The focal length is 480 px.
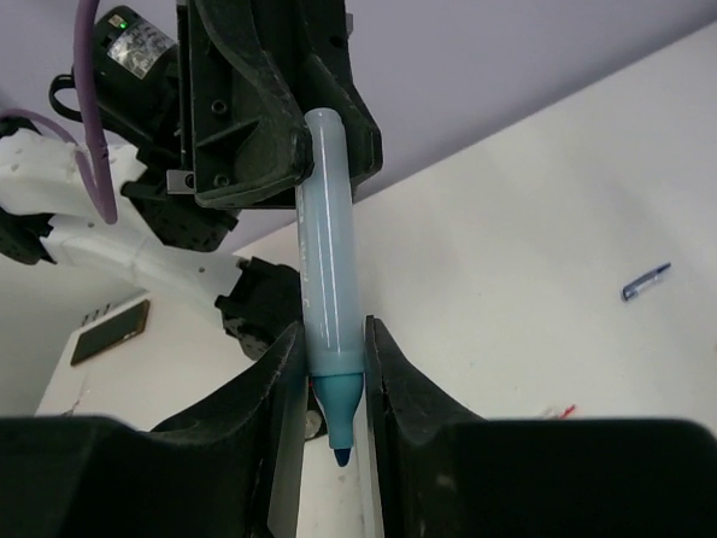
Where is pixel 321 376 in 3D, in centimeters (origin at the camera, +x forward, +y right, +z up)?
(9.7, -0.8, -2.2)

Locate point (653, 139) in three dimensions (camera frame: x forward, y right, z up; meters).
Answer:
(0.518, 0.323, 0.142)

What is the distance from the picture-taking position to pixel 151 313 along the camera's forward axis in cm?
84.3

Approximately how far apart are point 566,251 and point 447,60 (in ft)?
0.995

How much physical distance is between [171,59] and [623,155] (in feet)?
1.562

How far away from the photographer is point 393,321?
0.542 metres

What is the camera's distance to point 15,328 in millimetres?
975

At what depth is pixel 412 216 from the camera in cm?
64.4

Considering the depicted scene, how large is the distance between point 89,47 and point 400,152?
1.671 feet

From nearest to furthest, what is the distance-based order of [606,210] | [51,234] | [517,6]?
1. [51,234]
2. [606,210]
3. [517,6]

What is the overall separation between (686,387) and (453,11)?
1.575 ft

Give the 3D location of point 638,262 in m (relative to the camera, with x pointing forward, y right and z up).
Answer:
(0.436, 0.257, 0.006)

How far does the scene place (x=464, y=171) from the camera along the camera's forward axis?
64.7 cm

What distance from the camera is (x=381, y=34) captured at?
1.938ft

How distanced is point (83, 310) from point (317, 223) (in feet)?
3.223

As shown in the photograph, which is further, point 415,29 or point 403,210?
point 403,210

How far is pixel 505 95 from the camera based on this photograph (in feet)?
2.163

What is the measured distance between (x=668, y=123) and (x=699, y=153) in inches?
2.43

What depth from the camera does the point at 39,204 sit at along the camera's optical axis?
1.322 ft

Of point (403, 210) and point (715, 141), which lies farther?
point (403, 210)

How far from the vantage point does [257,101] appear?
0.176m

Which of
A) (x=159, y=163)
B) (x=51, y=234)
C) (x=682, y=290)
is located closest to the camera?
(x=159, y=163)
